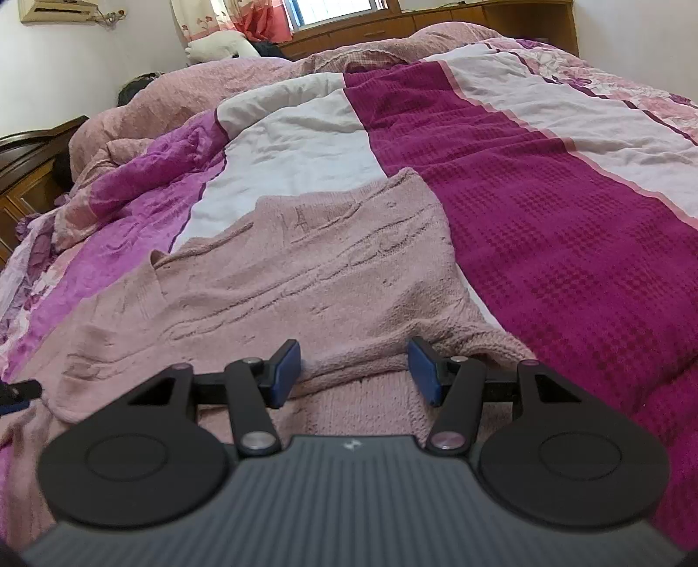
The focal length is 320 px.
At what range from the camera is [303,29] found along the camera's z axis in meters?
2.049

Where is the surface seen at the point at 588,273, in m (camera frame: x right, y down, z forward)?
(0.137, 0.003, 0.155)

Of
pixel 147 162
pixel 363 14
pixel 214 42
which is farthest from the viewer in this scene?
pixel 363 14

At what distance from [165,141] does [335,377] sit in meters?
0.804

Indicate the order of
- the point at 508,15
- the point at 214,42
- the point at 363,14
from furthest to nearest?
the point at 363,14
the point at 214,42
the point at 508,15

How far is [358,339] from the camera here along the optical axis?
16.9 cm

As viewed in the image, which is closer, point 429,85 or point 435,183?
point 435,183

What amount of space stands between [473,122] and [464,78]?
18.0cm

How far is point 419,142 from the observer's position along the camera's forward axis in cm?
35.2

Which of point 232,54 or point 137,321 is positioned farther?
point 232,54

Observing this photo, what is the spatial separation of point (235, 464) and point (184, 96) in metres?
1.184

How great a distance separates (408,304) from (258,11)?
8.316ft

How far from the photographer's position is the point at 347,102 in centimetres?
52.5

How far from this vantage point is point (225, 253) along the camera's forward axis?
0.997 ft

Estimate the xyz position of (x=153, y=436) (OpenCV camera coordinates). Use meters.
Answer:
(-0.041, 0.034, 0.050)

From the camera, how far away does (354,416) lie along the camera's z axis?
0.137 meters

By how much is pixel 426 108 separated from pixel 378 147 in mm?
150

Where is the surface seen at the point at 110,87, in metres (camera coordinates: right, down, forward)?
(-1.926, -1.431, 1.702)

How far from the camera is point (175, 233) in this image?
0.418 metres

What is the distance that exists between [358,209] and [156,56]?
2894 mm

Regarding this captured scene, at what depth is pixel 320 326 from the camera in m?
0.188

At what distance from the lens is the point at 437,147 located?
0.334m

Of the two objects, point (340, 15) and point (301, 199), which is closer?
point (301, 199)
